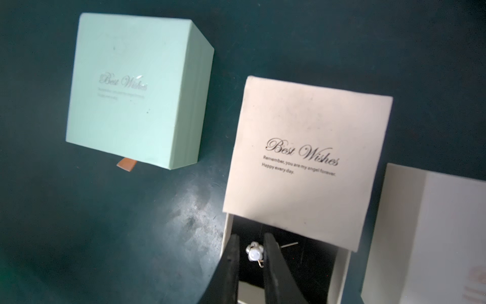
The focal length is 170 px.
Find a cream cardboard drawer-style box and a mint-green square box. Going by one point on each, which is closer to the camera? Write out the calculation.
Cream cardboard drawer-style box: pixel (311, 133), depth ≈ 9.9 cm
Mint-green square box: pixel (144, 59), depth ≈ 12.1 cm
Depths: 9.9 < 12.1
Closer: cream cardboard drawer-style box
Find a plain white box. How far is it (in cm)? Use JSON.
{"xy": [250, 293], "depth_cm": 12.9}
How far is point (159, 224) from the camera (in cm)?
16.3
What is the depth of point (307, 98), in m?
0.100
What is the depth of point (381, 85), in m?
0.124
